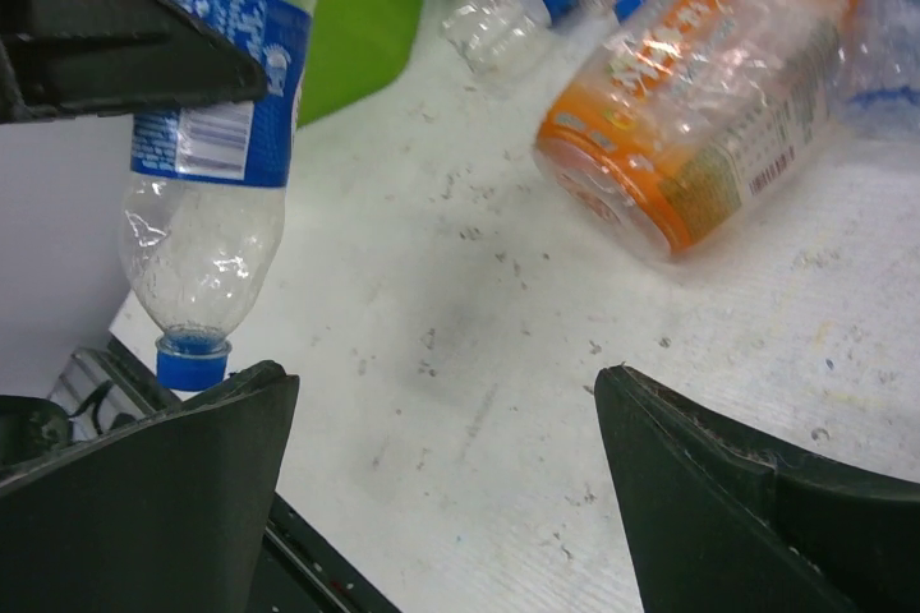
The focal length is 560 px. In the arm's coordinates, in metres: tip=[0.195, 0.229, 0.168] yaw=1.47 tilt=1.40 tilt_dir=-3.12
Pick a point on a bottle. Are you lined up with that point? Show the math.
Bottle: pixel (205, 201)
Spot straight below the gripper: (637, 474)
Gap right in the image ≈ -0.096 m
Gap up in the image ≈ 0.085 m
Image right, in the arm's axes = (cos(yaw), sin(yaw)) = (cos(1.47), sin(1.47)) = (0.101, 0.995)
Image up, in the arm's axes = (-sin(yaw), cos(yaw)) = (-0.995, 0.101)
Move = gap right * image right + gap up * image up = -0.096 * (0.101, 0.995) + 0.085 * (-0.995, 0.101) = (-0.094, -0.087) m
Goal = tip + move = (0.195, 0.229) + (-0.094, -0.087) = (0.101, 0.142) m
Length of the move = sqrt((-0.094)^2 + (-0.087)^2) = 0.128 m
Lined up (within 0.02 m)? 0.128 >= 0.02, so no
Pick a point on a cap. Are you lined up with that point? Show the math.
Cap: pixel (193, 363)
Spot straight below the gripper: (637, 474)
Gap right in the image ≈ -0.137 m
Gap up in the image ≈ 0.037 m
Image right, in the arm's axes = (cos(yaw), sin(yaw)) = (cos(1.47), sin(1.47)) = (0.101, 0.995)
Image up, in the arm's axes = (-sin(yaw), cos(yaw)) = (-0.995, 0.101)
Move = gap right * image right + gap up * image up = -0.137 * (0.101, 0.995) + 0.037 * (-0.995, 0.101) = (-0.051, -0.133) m
Goal = tip + move = (0.195, 0.229) + (-0.051, -0.133) = (0.144, 0.096) m
Length of the move = sqrt((-0.051)^2 + (-0.133)^2) = 0.142 m
Lined up (within 0.02 m)? 0.142 >= 0.02, so no
